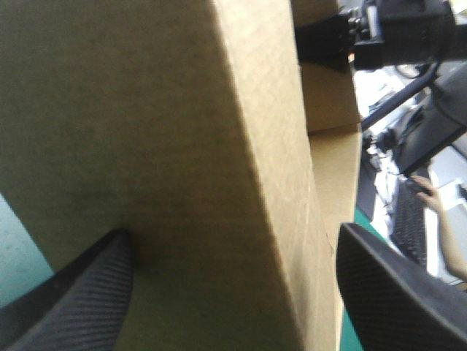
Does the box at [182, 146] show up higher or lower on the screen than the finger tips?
Higher.

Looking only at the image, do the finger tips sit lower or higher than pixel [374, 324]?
Higher.

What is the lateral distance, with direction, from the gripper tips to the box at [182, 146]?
Left: 15 mm.

